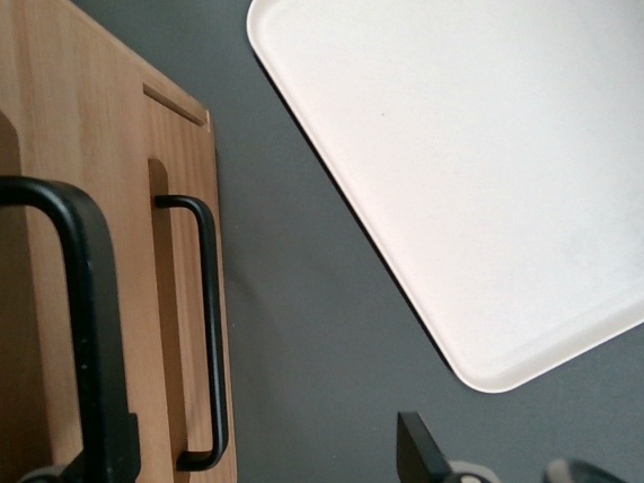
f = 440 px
Straight-line range from the fingertips to the black handle at <96, 337>: 7.1cm.
